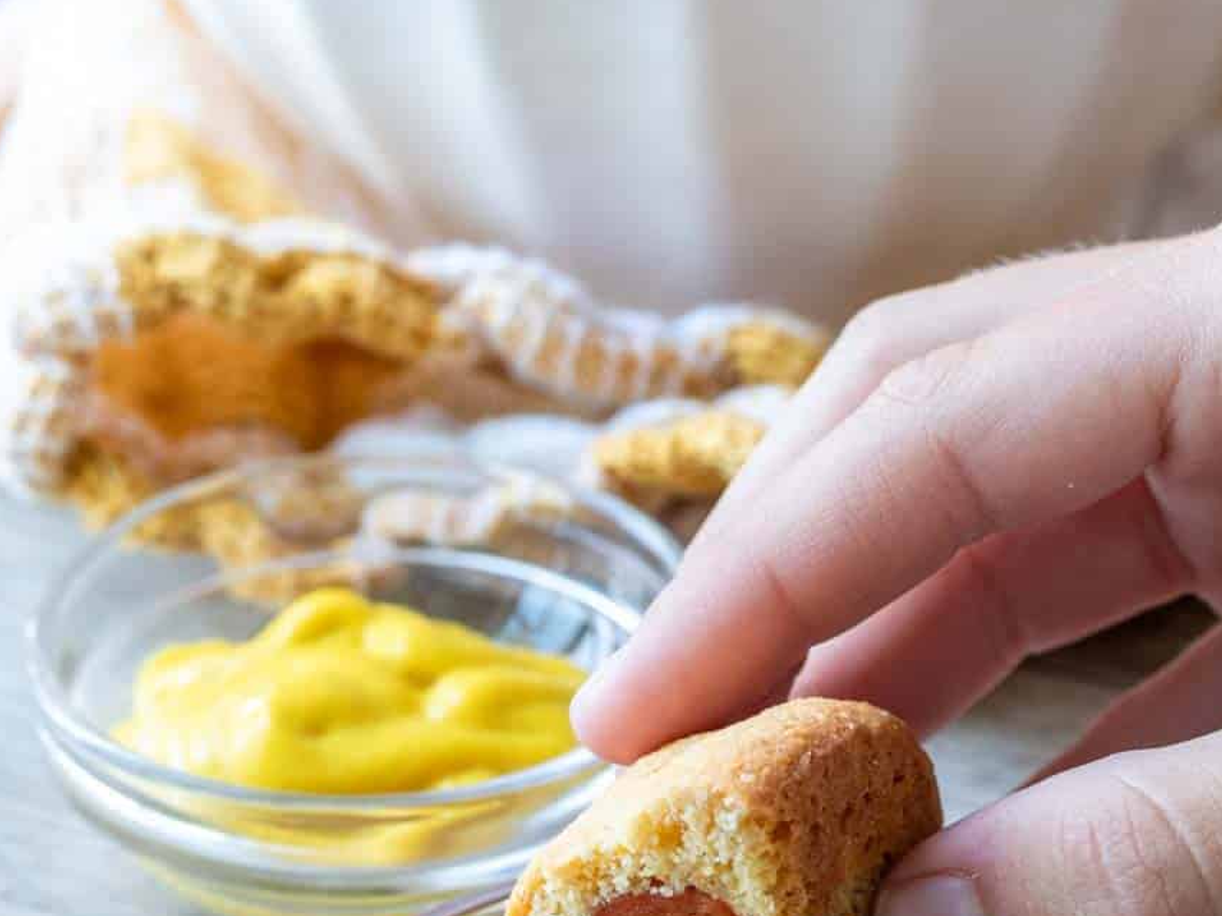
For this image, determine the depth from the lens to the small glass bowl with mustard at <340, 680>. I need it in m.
0.537 m, roughly.
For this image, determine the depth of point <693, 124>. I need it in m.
0.602 m, roughly.
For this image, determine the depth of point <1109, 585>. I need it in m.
0.533 m, roughly.
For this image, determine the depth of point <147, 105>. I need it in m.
0.638 m, roughly.
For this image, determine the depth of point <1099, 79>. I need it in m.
0.612 m, roughly.
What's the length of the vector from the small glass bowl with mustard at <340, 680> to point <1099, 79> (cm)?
Looks like 14.7 cm.
